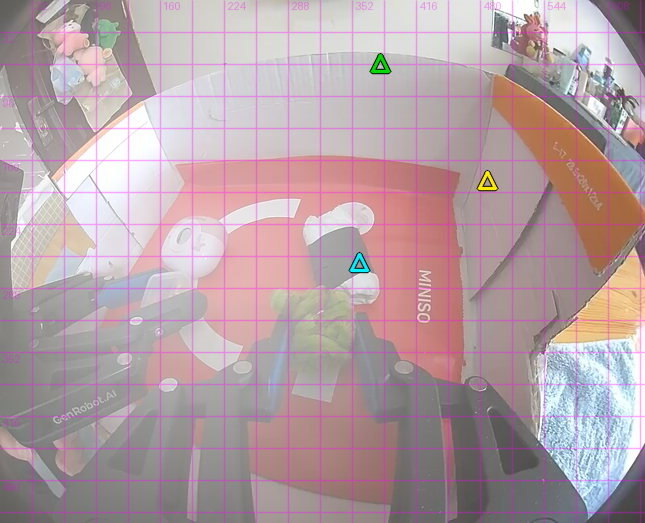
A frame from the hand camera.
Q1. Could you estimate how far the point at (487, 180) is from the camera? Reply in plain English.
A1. Approximately 12.4 centimetres.

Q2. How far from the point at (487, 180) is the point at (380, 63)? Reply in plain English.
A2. 9.7 centimetres

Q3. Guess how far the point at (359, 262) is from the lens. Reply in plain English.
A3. 13.3 centimetres.

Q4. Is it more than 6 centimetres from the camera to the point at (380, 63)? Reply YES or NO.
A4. YES

